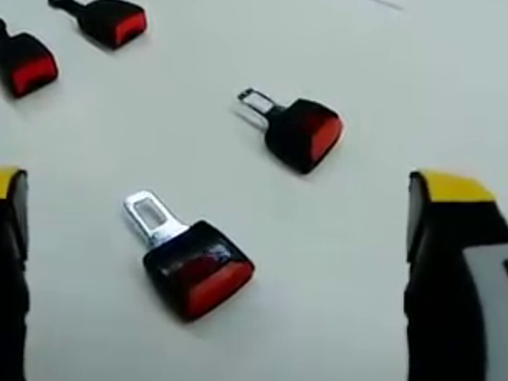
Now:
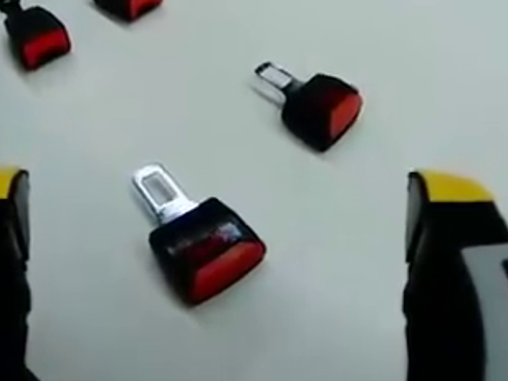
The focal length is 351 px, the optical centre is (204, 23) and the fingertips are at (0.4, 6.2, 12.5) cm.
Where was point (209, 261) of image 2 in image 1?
[201, 280]
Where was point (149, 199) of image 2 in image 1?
[141, 223]
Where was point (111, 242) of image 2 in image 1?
[106, 264]
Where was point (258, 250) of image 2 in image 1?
[248, 270]
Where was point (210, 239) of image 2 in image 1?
[201, 259]
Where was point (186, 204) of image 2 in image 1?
[177, 227]
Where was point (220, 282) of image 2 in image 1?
[213, 299]
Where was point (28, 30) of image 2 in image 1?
[17, 57]
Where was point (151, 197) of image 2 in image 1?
[143, 222]
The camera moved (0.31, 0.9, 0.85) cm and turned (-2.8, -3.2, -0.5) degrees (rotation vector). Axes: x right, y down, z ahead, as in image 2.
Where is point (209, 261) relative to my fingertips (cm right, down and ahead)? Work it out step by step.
Match in image 1: (201, 280)
Lens distortion: too large to triangulate
Depth by eye ≈ 14.0 cm
Right of the camera ≈ 0.2 cm
Down from the camera ≈ 11.4 cm
Offset = (right, down, depth) − fingertips = (0.2, 11.4, 14.0) − (0.4, 6.2, 12.5) = (-0.2, 5.2, 1.5) cm
Would closing now pinch that exact spot? no
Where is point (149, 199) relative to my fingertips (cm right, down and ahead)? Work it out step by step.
Match in image 1: (141, 223)
Lens distortion: too large to triangulate
Depth by eye ≈ 18.8 cm
Right of the camera ≈ -3.3 cm
Down from the camera ≈ 10.5 cm
Offset = (right, down, depth) − fingertips = (-3.3, 10.5, 18.8) − (0.4, 6.2, 12.5) = (-3.7, 4.3, 6.3) cm
Would closing now pinch that exact spot? no
